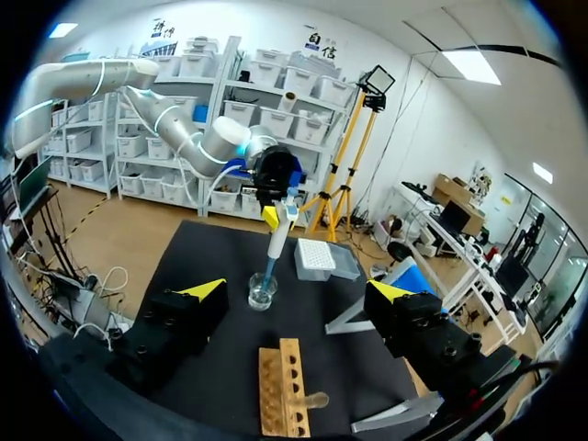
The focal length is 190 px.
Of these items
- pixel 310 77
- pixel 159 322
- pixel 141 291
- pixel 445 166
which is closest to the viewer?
pixel 159 322

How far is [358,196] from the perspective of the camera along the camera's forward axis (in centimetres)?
260.3

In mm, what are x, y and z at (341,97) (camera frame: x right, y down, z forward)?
(387, -1047, 1472)

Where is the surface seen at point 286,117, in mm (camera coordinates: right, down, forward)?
(-95, -797, 1433)

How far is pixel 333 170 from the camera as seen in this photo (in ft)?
5.623

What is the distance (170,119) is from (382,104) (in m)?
1.765

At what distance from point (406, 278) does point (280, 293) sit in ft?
1.104

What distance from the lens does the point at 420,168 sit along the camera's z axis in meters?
2.513

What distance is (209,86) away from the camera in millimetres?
1556

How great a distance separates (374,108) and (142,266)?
2505 mm

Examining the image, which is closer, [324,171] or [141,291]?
[141,291]

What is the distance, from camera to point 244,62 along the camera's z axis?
152.5 centimetres

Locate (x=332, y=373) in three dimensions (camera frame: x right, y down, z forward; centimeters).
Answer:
(7.8, 36.1, 32.8)

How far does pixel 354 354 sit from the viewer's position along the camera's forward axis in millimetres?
381

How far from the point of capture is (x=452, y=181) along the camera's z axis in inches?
90.81

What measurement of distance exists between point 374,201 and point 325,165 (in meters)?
1.003

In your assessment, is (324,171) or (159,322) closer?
(159,322)

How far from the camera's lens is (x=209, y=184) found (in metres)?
1.749

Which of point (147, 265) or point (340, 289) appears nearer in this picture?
point (340, 289)

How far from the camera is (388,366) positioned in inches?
13.79

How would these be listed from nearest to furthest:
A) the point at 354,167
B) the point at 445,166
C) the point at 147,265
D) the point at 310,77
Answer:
1. the point at 147,265
2. the point at 310,77
3. the point at 354,167
4. the point at 445,166

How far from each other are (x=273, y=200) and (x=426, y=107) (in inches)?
115.71

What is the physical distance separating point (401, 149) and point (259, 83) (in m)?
2.021
